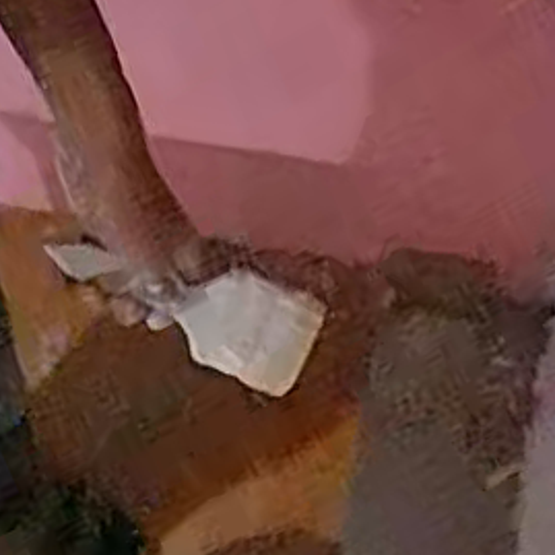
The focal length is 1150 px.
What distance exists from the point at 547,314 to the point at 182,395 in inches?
36.28

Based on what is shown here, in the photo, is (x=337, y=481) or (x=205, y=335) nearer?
(x=205, y=335)

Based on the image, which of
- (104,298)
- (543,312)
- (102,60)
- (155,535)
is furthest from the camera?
(543,312)

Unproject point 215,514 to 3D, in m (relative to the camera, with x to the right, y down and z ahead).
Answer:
(-0.077, 0.295, 1.408)

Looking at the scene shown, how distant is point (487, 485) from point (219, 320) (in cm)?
155.1

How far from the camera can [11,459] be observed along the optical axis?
4.464ft

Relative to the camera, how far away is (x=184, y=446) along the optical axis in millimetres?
1427

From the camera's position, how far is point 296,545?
1.406m

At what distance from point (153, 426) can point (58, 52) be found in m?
0.892

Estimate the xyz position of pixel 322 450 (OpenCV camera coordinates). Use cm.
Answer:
(5.7, 21.8, 143.5)

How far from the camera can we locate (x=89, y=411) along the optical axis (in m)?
1.419

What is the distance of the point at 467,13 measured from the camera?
4.124 ft

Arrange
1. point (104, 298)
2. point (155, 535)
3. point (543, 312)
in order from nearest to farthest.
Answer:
point (104, 298) → point (155, 535) → point (543, 312)

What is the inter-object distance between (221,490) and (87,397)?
0.669 feet

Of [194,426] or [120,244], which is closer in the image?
[120,244]

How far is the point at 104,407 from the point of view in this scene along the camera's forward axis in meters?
1.424

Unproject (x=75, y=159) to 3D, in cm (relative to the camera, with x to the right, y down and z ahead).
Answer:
(-11.0, -6.3, 62.6)

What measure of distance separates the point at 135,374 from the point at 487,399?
0.941m

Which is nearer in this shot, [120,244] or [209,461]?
[120,244]

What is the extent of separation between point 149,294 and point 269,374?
0.095 meters

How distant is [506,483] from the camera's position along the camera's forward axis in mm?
2131

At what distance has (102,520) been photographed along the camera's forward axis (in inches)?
54.58

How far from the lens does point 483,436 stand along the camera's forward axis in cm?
217.1
